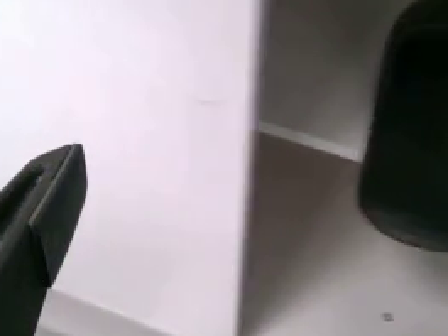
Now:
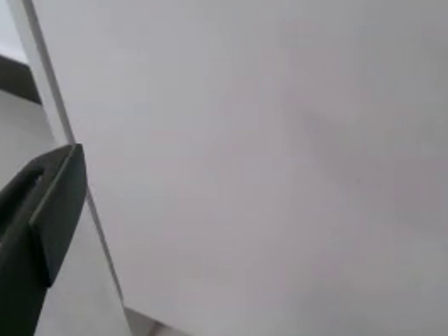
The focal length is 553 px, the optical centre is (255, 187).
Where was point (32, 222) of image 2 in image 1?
on the gripper
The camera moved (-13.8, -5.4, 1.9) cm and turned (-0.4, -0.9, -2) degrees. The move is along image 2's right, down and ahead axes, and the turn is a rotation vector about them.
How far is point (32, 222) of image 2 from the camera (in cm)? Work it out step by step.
Same point in image 1: it moves with the camera, so can't triangulate
Estimated depth ≈ 9.8 cm
